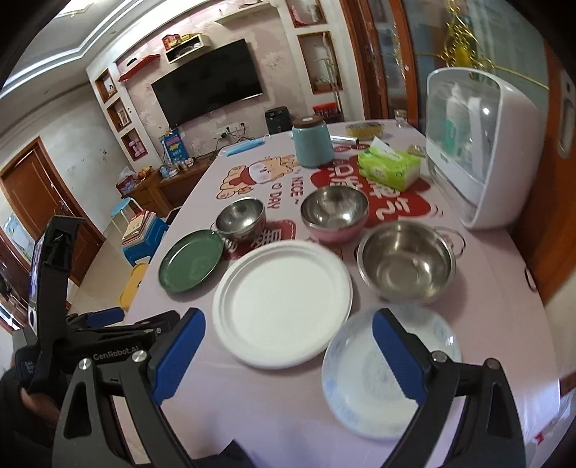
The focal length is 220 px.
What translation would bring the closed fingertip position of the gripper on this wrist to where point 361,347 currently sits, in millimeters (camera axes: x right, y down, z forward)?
(97, 98, 136)

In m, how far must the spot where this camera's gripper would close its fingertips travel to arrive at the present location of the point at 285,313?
0.214

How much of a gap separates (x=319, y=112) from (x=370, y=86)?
0.516m

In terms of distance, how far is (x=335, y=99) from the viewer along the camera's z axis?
1.599m

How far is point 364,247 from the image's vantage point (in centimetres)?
31.7

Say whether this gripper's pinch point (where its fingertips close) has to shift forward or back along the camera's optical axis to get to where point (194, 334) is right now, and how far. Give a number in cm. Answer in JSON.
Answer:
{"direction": "back", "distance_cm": 2.8}

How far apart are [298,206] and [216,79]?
1.992 m

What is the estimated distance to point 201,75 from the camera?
152.1 cm

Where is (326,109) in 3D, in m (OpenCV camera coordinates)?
(0.303, -1.138, 1.541)

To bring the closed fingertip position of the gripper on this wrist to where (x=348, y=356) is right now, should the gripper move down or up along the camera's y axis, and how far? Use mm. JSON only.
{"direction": "down", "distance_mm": 107}

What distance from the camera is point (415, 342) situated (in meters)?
0.080

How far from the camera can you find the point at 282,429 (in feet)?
0.692

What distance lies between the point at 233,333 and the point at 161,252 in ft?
1.164

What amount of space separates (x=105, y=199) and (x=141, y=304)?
3.583 m

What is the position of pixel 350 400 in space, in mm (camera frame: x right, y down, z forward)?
(76, 188, 217)

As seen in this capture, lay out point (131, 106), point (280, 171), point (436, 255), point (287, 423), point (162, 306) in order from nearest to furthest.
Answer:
1. point (287, 423)
2. point (436, 255)
3. point (162, 306)
4. point (280, 171)
5. point (131, 106)

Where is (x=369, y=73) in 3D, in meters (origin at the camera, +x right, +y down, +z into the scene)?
(0.552, -1.206, 1.096)

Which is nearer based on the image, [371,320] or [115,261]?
[371,320]

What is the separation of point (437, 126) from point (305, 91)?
1.739 meters

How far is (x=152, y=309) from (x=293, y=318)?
0.320 meters

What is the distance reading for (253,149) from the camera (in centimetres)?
85.4

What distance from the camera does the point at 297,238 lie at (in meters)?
0.436

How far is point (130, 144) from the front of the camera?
1986 mm

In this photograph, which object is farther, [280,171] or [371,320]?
[280,171]

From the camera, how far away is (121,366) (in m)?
0.061

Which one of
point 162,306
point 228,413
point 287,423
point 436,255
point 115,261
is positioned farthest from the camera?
point 115,261

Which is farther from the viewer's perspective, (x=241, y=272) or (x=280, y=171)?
(x=280, y=171)
